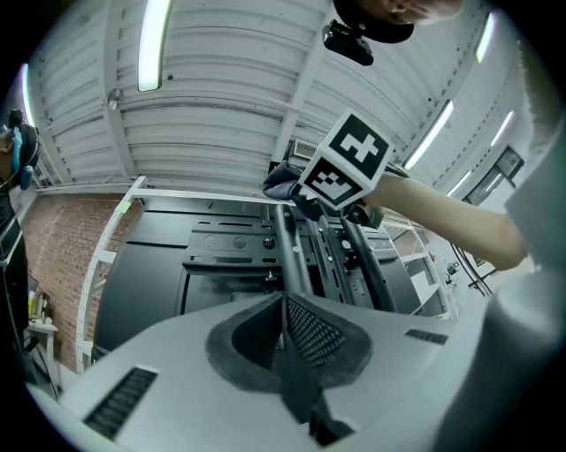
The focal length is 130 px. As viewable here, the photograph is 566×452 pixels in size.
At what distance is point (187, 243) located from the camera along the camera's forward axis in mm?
336

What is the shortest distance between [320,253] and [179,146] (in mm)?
1984

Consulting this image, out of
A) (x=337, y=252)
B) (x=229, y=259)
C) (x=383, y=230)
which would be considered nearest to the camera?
(x=229, y=259)

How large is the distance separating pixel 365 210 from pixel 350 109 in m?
0.138

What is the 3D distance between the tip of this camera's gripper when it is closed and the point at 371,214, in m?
0.170

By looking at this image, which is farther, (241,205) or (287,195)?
(241,205)

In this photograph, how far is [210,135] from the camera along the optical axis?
4.155 feet

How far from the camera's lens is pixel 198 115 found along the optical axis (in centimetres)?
105.4

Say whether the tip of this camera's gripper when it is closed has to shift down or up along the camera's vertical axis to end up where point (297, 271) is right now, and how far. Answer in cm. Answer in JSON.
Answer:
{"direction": "down", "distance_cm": 2.7}

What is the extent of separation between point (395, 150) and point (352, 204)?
245.7 centimetres

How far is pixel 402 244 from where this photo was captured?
63.87 inches

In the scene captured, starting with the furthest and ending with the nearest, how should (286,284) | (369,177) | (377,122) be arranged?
(377,122)
(286,284)
(369,177)

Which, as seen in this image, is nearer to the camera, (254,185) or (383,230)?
(383,230)

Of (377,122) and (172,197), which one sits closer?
(172,197)

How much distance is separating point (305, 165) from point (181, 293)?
5.088ft

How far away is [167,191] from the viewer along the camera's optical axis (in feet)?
2.057

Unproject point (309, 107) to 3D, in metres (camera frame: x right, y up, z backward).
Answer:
(0.285, 1.295, -1.150)

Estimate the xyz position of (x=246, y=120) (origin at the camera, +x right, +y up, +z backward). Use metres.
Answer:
(-0.408, 1.164, -1.212)

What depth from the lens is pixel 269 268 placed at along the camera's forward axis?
27.6 cm

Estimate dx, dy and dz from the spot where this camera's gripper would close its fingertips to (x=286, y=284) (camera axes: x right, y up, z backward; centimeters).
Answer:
(-0.2, -5.1, -11.7)

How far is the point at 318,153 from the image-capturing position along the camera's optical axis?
0.110m

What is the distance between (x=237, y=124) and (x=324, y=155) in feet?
5.401

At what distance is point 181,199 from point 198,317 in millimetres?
552

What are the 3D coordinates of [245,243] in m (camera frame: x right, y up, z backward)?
(-0.086, -0.038, -0.294)

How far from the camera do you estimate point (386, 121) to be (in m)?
1.237

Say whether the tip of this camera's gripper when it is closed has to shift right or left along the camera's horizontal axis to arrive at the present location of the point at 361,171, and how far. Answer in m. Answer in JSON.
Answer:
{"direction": "right", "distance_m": 0.062}

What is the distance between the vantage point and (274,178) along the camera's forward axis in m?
0.254
